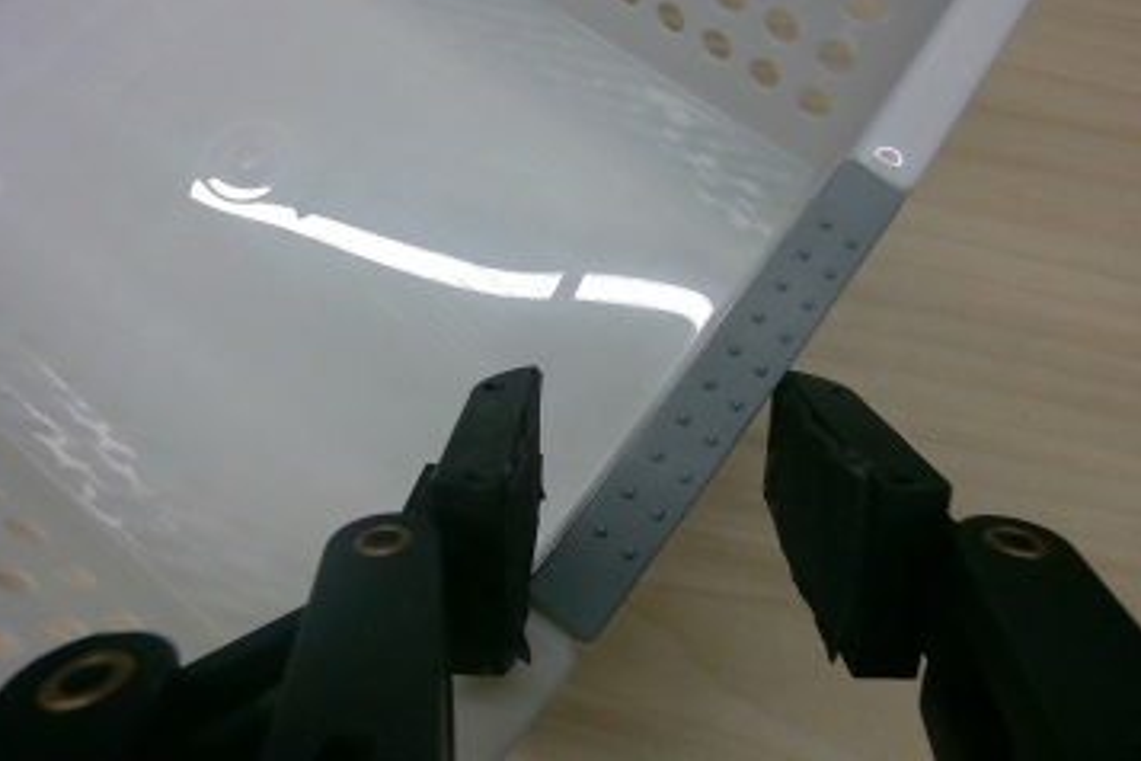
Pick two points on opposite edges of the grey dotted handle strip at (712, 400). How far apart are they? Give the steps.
True size: about 7.9 cm
Edge pixels: (554, 617), (875, 179)
Apparent size = sqrt((875 - 554)^2 + (617 - 179)^2) = 543 px
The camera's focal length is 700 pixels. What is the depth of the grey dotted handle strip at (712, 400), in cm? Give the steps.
Depth = focal length * true size / apparent size = 700 * 7.9 / 543 = 10.2 cm
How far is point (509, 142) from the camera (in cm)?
20.6
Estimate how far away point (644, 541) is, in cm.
9.1
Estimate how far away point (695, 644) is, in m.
0.164
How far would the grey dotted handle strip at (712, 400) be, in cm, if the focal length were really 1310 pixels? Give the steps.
Depth = focal length * true size / apparent size = 1310 * 7.9 / 543 = 19.1 cm
